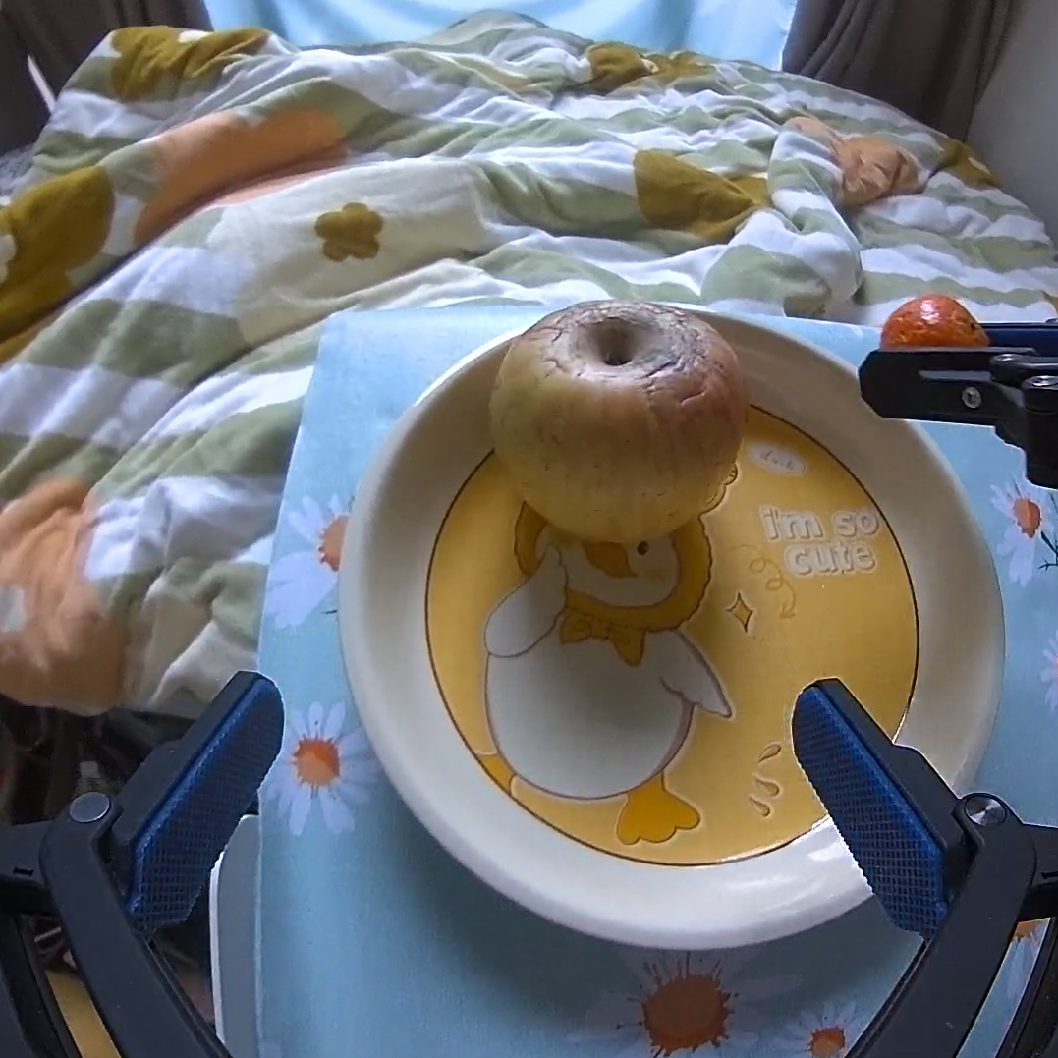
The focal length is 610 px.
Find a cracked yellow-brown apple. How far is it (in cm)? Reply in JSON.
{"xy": [619, 403], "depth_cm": 14.1}
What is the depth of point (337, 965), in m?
0.127
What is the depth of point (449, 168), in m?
0.547
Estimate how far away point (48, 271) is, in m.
0.459
